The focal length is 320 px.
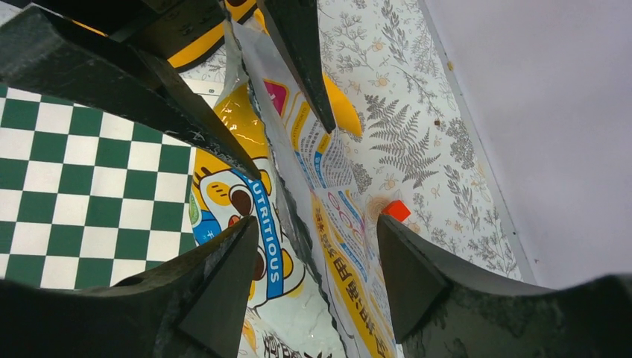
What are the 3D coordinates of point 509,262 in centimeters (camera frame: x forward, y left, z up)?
(48.3, -28.7, -12.1)

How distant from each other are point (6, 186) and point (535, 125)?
66.0 centimetres

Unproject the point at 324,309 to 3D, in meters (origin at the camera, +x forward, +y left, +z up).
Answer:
(0.200, -0.003, -0.079)

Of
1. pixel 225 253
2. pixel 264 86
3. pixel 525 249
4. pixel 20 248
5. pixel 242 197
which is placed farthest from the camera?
pixel 525 249

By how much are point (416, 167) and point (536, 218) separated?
189 mm

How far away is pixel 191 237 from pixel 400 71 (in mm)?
385

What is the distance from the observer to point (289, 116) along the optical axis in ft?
0.791

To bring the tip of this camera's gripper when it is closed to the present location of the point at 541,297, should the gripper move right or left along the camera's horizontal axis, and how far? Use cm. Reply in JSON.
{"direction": "right", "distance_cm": 3.0}

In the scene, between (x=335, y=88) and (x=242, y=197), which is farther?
(x=335, y=88)

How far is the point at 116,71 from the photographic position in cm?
10.0

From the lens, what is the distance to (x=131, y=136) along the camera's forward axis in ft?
1.350

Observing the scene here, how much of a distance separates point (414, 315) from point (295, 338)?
0.137m

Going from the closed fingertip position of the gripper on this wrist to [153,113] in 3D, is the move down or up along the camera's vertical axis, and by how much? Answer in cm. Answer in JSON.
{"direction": "up", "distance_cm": 4.5}

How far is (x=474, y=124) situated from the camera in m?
0.506

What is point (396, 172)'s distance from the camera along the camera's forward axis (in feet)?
1.545

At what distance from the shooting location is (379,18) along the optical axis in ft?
1.646

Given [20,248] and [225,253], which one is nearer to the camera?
[225,253]

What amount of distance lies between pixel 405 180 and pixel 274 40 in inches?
14.53

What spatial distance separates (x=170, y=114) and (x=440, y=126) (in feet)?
1.464

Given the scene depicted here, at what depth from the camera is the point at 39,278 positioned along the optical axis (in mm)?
371

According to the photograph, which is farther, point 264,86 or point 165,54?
point 264,86

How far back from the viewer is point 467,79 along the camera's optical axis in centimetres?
50.6

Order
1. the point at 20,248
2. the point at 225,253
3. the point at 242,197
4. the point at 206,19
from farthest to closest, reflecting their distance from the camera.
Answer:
1. the point at 20,248
2. the point at 242,197
3. the point at 206,19
4. the point at 225,253

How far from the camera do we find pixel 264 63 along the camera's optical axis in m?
0.220

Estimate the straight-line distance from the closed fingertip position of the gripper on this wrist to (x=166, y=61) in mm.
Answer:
105

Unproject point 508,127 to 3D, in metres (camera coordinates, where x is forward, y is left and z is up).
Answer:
(0.461, -0.273, 0.080)

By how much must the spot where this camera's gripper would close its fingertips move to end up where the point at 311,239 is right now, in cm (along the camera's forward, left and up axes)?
(3.7, 0.3, -1.4)
